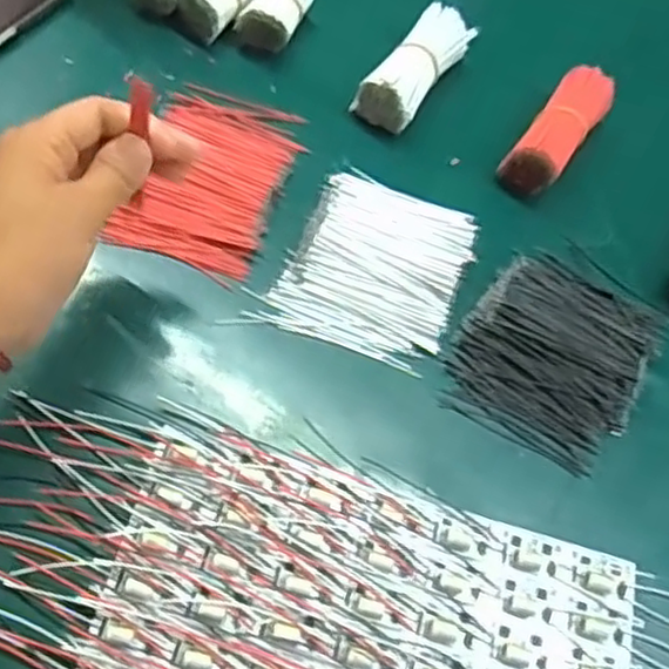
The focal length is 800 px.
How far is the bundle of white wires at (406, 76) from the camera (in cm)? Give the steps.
Opposite edges: (458, 11), (367, 124)
True span ≈ 9.4 cm
Apparent span = √((458 - 367)² + (124 - 11)²) = 145 px
Depth = focal length × true span / apparent span = 800 × 9.4 / 145 = 51.9 cm
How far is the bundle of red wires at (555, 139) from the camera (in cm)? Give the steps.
Opposite edges: (603, 71), (513, 195)
True span ≈ 9.6 cm
Apparent span = √((603 - 513)² + (195 - 71)²) = 153 px
Depth = focal length × true span / apparent span = 800 × 9.6 / 153 = 50.2 cm
